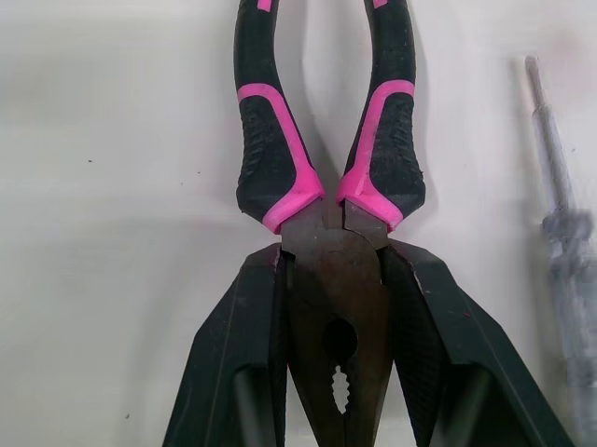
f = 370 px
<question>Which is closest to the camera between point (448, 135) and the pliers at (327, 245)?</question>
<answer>It's the pliers at (327, 245).</answer>
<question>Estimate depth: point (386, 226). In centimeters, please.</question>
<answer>Depth: 9.0 centimeters.</answer>
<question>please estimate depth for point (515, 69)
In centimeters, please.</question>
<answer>I'd estimate 12.6 centimeters.</answer>
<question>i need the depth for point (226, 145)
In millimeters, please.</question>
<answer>About 112 millimeters from the camera.</answer>
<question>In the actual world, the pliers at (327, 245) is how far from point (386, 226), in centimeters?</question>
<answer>The distance is about 1.6 centimeters.</answer>
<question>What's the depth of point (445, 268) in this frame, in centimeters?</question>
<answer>Depth: 7.3 centimeters.</answer>
